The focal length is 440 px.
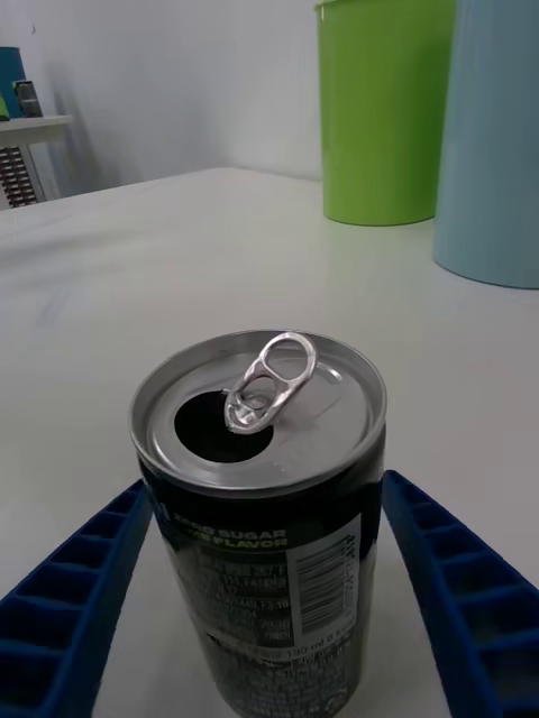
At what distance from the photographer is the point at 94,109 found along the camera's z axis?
5.115ft

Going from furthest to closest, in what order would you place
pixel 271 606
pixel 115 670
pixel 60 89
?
pixel 60 89 → pixel 115 670 → pixel 271 606

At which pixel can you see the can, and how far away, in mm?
(264, 505), 76 mm

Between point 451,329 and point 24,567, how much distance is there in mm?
284

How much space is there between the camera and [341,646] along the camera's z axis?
106 millimetres

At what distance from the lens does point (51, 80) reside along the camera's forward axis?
72.79 inches

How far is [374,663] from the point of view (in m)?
0.14

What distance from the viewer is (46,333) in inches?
13.91

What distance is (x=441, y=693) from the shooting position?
0.13 m

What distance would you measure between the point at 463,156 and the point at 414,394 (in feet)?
0.70

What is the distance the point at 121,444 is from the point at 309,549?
0.17 meters

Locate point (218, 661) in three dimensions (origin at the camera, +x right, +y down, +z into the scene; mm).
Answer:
(-12, 77, 112)

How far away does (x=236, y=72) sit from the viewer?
84.3cm

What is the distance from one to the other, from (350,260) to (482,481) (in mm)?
287

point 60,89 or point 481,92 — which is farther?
point 60,89

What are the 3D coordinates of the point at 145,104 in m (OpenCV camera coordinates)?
(-0.331, -0.715, 1.212)

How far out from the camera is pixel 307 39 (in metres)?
0.68

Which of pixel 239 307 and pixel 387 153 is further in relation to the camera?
pixel 387 153
